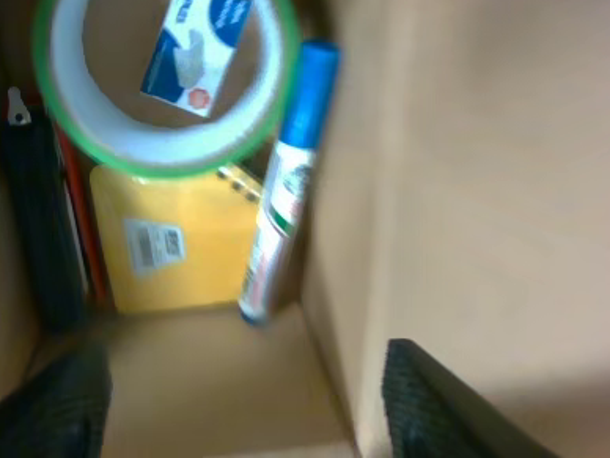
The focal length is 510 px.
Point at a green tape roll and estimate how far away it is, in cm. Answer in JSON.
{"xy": [146, 150], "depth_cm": 19.6}
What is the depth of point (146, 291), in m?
0.247
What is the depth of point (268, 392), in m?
0.209
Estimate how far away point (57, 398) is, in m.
0.069
